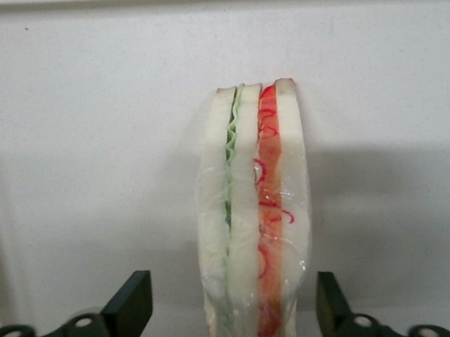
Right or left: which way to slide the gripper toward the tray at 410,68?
right

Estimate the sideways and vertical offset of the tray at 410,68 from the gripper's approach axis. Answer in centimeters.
right by 9.8; up by 10.8

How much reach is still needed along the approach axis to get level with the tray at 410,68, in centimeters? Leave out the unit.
4.3

